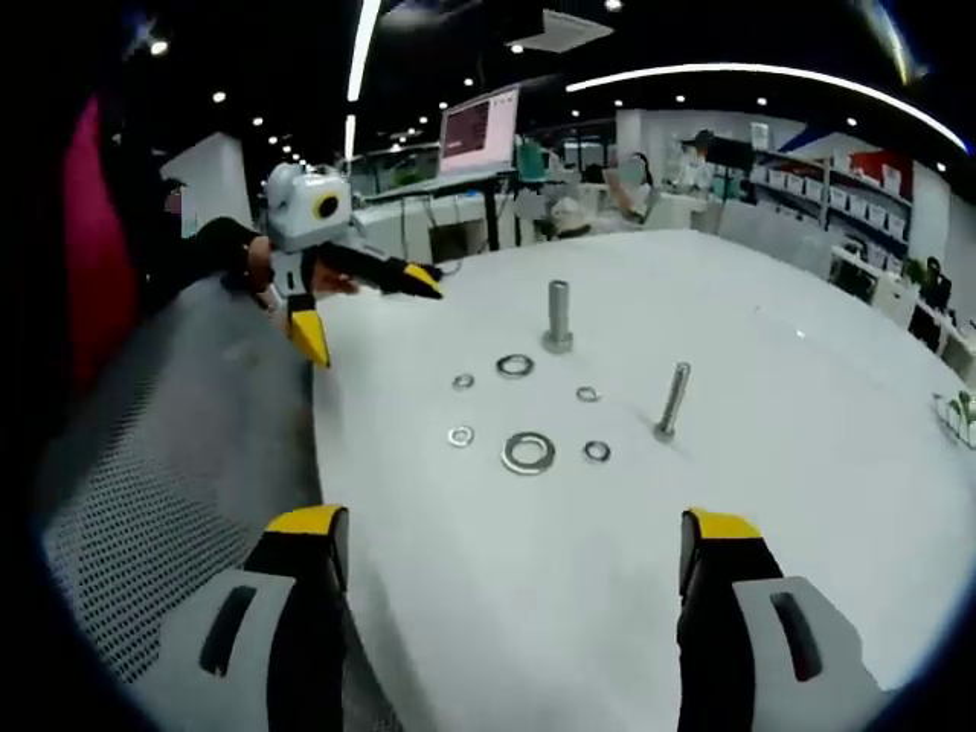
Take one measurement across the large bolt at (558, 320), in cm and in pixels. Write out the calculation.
Real span ≈ 6.9 cm
Edges: (558, 281), (558, 353)
Span in pixels = 353 - 281 = 72 px
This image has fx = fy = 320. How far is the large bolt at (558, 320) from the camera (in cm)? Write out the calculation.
Distance from the camera = focal length × real span / span in pixels = 320 × 6.9 / 72 = 30.7 cm
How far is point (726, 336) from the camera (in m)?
0.320
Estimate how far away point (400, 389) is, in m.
0.282
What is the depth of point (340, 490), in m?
0.195
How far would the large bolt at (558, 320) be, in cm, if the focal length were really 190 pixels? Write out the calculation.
Distance from the camera = focal length × real span / span in pixels = 190 × 6.9 / 72 = 18.2 cm
